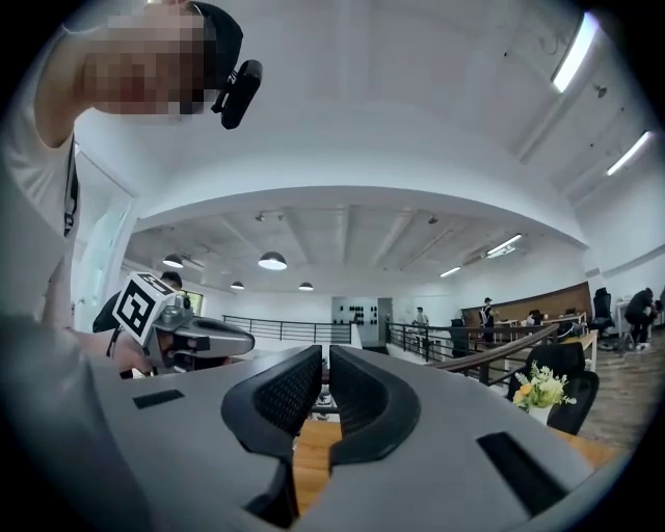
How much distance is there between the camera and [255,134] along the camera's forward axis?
1336 millimetres

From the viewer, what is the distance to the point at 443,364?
71.9cm

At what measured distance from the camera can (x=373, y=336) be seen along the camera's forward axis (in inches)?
263.94

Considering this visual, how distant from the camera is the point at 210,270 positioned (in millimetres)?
4018

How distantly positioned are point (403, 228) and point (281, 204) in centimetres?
354.4

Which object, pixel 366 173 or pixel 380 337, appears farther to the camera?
pixel 380 337

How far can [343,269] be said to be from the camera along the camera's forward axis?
6.651 m

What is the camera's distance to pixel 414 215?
3355mm

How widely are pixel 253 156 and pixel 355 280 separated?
5895 mm

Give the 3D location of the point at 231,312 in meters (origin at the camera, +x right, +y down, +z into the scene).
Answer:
(-4.535, 2.120, 6.282)

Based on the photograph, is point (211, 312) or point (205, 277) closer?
point (205, 277)

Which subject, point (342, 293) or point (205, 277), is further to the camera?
point (342, 293)

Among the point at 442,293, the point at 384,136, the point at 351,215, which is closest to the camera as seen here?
the point at 384,136

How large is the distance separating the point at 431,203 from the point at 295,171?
1.124 m

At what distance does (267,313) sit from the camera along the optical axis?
6.393 m

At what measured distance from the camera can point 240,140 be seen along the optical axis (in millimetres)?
1330

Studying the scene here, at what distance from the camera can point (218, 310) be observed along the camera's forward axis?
6.248 meters

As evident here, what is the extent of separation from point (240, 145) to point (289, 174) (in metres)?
0.874

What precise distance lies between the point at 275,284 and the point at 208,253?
2951 millimetres

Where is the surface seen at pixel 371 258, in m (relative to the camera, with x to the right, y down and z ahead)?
(1.515, -0.278, 5.774)

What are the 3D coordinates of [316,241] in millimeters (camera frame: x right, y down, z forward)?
(-453, -741, 4780)

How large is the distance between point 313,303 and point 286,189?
6014mm

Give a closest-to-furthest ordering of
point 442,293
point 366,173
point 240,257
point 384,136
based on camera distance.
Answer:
1. point 366,173
2. point 384,136
3. point 240,257
4. point 442,293
